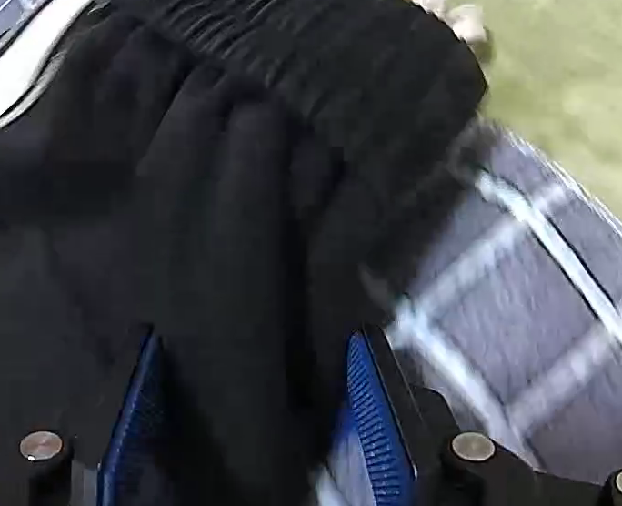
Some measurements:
Input: How far off is the surface at 500,393 from whoever took this picture, in centimeters? Leave out the unit.
Output: 12.3
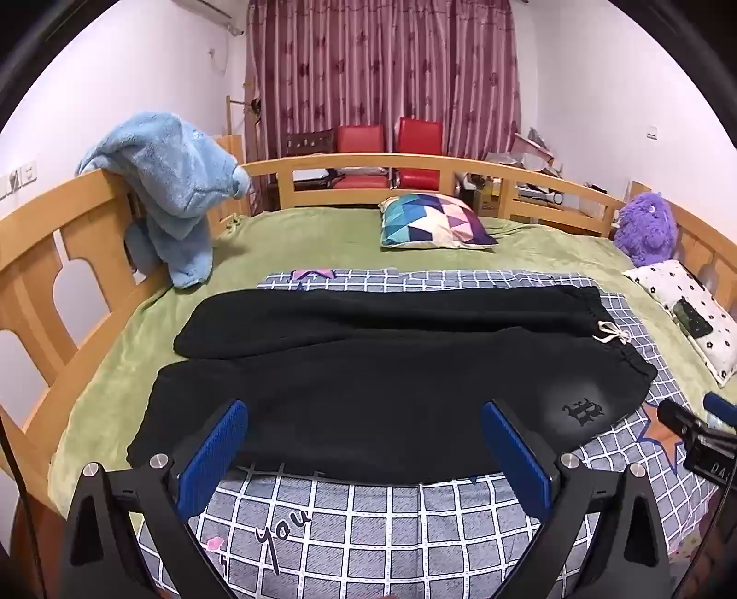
Input: How far off is the surface at 447,192 from whoever took this picture, in centimeters? Leave out the unit.
Output: 104.3
